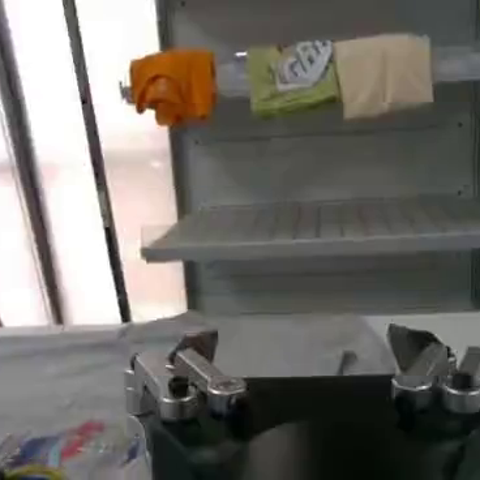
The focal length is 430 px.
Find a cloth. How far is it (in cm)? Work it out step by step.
Pixel: (385, 61)
Edges: (340, 81), (431, 67)
Size in pixels = √((431 − 340)² + (81 − 67)²) = 92 px
Actual size ≈ 18.9 cm
Distance from the camera = focal length × actual size / size in pixels = 430 × 18.9 / 92 = 88.3 cm
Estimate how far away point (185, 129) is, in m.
1.319
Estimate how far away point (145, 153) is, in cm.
156.6
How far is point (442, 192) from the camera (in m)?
1.315
